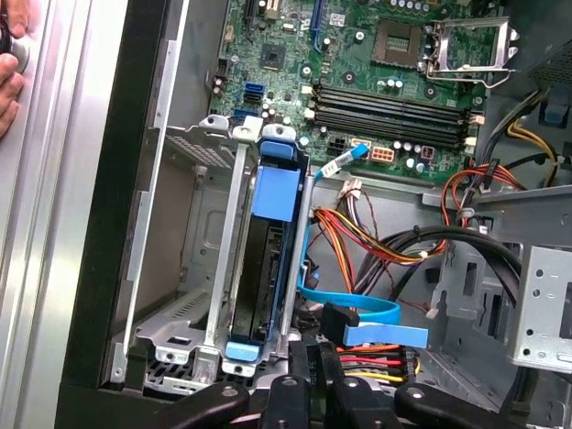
Give the depth of the spot at (421, 79) relative to the camera. (Unit: inches) Round it.
13
Which sits in front relative to the camera, the spot at (167, 27) or the spot at (444, 65)?
spot at (167, 27)
What distance is the spot at (553, 222) from the camera at, in inches? Round it.
8
How far off is the spot at (167, 27) from the spot at (421, 79), in inches? Round it.
9
Camera distance of the spot at (135, 362), in inches? Round it.
7
distance camera the spot at (489, 125)
(Unit: inches) Round it.
13
Judging from the image, how far is the spot at (135, 362) from the spot at (444, 65), in inches? Round it.
13
